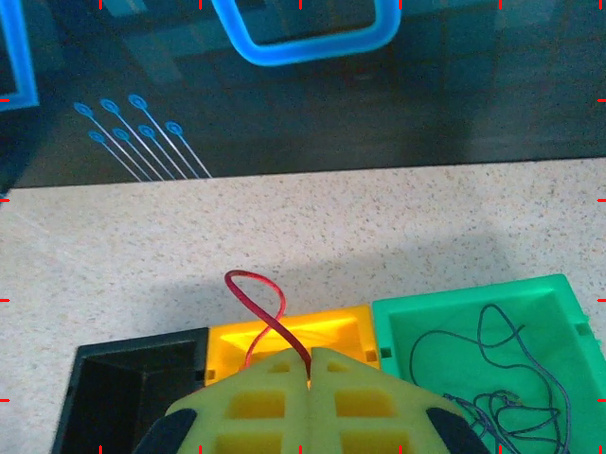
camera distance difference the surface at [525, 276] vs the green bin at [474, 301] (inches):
2.9
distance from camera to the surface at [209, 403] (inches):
2.6
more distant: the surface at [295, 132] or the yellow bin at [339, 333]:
surface at [295, 132]
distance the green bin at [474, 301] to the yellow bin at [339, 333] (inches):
3.7
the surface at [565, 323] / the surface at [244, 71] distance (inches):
11.8
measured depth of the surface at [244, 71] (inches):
12.6
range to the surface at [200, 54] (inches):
12.2
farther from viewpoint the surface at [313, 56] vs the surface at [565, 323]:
surface at [313, 56]
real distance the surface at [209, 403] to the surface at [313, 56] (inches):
11.3
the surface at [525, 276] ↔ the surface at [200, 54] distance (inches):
13.0
